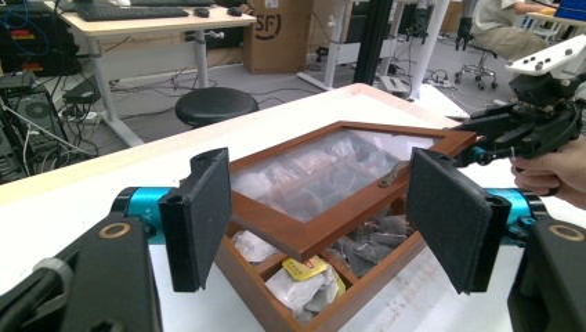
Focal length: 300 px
<question>Please report the distance between the lens and the spot at pixel (57, 194). Measure in feet.</question>
<answer>1.2 feet</answer>
<question>The spot at pixel (126, 83) and the spot at pixel (431, 40): distance in feet?</question>
<answer>7.4 feet</answer>
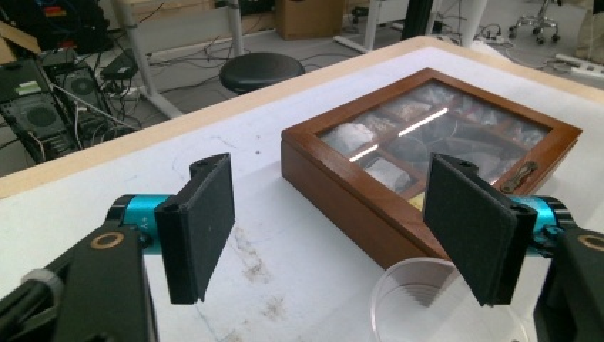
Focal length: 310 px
<question>Please report the distance between the lens and the spot at pixel (449, 59). Measure in feet.</question>
<answer>2.1 feet</answer>
<question>The spot at pixel (30, 201) and the spot at pixel (207, 265): distance in feet?</question>
<answer>1.1 feet</answer>
